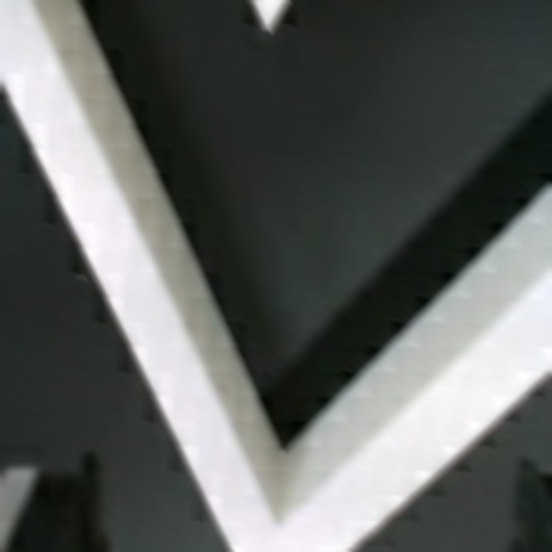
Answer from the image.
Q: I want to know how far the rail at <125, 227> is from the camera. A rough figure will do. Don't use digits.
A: Eighteen centimetres.
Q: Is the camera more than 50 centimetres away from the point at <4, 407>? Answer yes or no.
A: No.
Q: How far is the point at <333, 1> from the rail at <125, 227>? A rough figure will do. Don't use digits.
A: Nine centimetres.
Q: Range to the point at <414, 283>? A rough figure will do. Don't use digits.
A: Twenty centimetres.
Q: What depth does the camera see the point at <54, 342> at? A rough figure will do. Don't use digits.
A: Twenty-two centimetres.
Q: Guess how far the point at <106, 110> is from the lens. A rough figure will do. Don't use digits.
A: Eighteen centimetres.
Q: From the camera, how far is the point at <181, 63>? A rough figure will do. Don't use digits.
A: Nineteen centimetres.
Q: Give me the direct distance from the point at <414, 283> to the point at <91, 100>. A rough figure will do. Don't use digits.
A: Thirteen centimetres.
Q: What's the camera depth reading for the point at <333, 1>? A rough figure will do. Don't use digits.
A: Eighteen centimetres.
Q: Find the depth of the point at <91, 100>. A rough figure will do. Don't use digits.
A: Seventeen centimetres.
